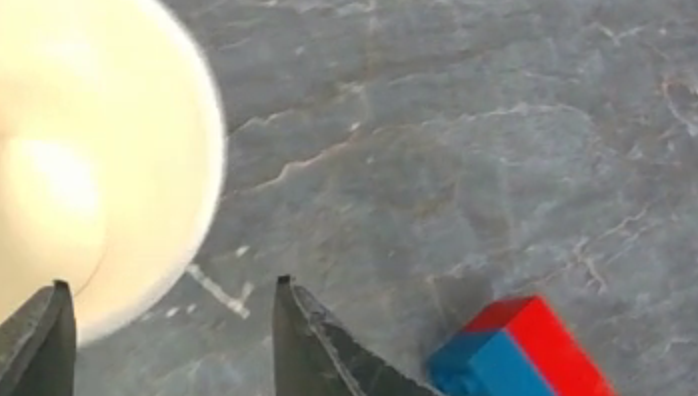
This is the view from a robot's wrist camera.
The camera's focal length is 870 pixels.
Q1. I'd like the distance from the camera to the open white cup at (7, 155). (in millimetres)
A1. 275 millimetres

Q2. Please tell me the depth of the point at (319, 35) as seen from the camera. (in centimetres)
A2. 35.2 centimetres

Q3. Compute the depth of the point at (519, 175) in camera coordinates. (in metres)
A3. 0.373 metres

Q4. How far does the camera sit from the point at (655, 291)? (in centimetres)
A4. 38.5 centimetres

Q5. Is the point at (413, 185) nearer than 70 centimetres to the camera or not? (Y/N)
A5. Y

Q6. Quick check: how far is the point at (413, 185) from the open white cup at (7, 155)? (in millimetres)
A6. 159 millimetres

